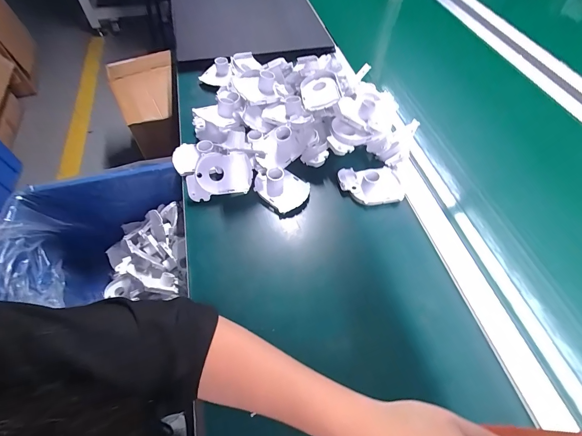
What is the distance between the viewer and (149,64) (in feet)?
3.603

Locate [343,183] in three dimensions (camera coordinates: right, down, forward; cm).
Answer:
(8.3, -5.5, 47.2)

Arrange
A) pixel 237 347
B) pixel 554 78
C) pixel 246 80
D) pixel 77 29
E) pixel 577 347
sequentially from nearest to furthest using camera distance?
1. pixel 237 347
2. pixel 577 347
3. pixel 246 80
4. pixel 554 78
5. pixel 77 29

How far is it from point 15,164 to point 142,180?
92.9cm

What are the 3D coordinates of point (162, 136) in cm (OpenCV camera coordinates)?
(-45.4, -28.9, 105.2)

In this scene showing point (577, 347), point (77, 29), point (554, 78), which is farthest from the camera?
point (77, 29)

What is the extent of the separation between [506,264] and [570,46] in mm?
979

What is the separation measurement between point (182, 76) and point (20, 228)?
0.450m

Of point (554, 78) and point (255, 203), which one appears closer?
point (255, 203)

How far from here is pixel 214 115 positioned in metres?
0.534

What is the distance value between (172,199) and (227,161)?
338mm

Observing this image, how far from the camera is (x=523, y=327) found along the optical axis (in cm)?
38.6

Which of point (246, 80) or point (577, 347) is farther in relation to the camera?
point (246, 80)

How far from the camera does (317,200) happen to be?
477 mm

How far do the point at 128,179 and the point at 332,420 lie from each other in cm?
65.5

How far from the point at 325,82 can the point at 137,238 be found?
0.592 metres

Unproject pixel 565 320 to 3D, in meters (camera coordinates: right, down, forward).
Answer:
(0.356, 0.134, 0.386)

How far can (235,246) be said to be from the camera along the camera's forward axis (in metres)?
0.450

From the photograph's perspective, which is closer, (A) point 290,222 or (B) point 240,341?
(B) point 240,341

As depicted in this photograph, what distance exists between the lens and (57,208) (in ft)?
2.186

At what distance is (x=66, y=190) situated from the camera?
66.6cm

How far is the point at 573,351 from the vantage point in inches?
14.37

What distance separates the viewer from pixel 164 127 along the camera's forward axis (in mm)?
1027
